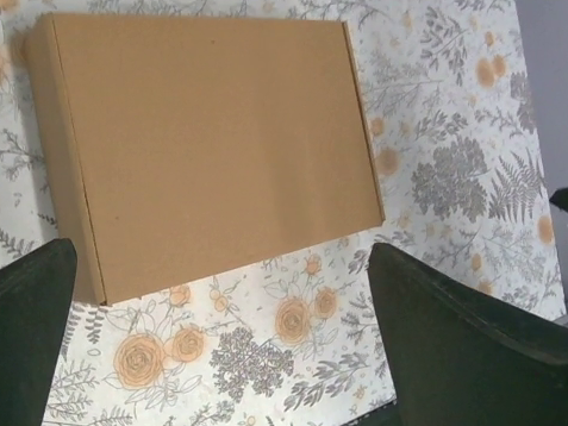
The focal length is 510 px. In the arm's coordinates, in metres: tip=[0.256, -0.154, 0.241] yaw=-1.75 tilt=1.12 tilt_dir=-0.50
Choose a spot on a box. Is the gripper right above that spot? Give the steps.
Box: pixel (206, 143)
Spot straight below the gripper: (39, 259)
Gap right in the image ≈ 0.092 m
Gap up in the image ≈ 0.080 m
Image right, in the arm's axes = (cos(yaw), sin(yaw)) = (cos(-1.75), sin(-1.75)) = (-0.178, -0.984)
Image up, in the arm's axes = (-sin(yaw), cos(yaw)) = (0.984, -0.178)
Move = gap right × image right + gap up × image up = 0.092 × (-0.178, -0.984) + 0.080 × (0.984, -0.178) = (0.062, -0.105) m
Goal = tip + move = (0.256, -0.154) + (0.062, -0.105) = (0.318, -0.259) m
Distance to move = √(0.062² + (-0.105)²) = 0.122 m
Lined up (within 0.02 m)? 0.122 ≥ 0.02, so no
